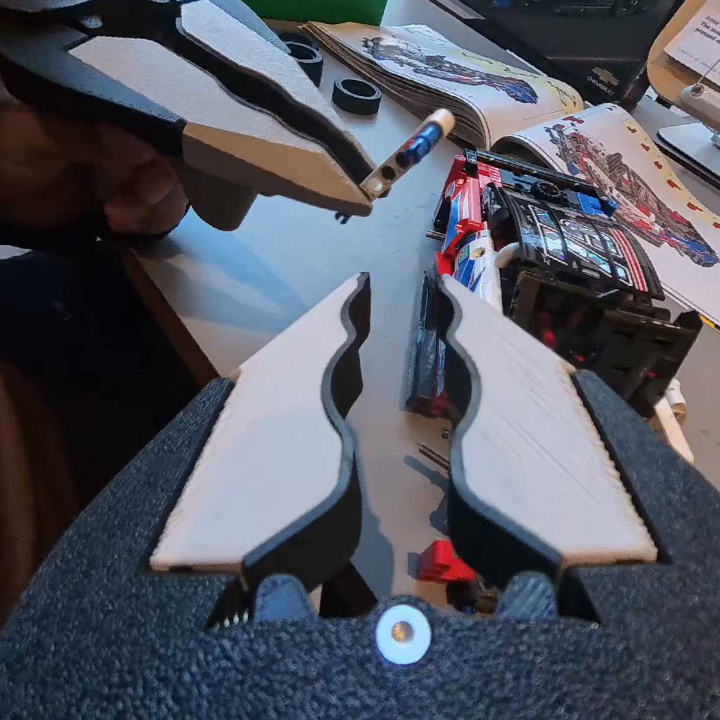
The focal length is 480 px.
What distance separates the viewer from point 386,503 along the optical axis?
0.202 m

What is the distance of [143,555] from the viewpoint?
6.8cm

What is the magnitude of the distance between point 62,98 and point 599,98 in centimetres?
67.6

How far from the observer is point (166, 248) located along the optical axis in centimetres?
26.4

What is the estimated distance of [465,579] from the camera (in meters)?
0.179

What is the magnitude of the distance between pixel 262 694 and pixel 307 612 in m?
0.010

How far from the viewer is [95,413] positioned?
0.309 m

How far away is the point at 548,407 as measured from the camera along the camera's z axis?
8.5 centimetres

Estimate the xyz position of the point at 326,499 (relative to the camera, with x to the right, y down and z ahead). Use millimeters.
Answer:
(-4, 20, 73)

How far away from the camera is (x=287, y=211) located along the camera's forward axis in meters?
0.306

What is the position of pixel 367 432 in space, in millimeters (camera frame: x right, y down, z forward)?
(5, 32, 221)

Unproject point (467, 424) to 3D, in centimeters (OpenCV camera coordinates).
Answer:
(2.0, 1.1, 8.5)

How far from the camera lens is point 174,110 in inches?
5.92

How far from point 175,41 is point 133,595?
185 mm

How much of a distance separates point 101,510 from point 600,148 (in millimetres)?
467

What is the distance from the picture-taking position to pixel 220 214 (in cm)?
19.4
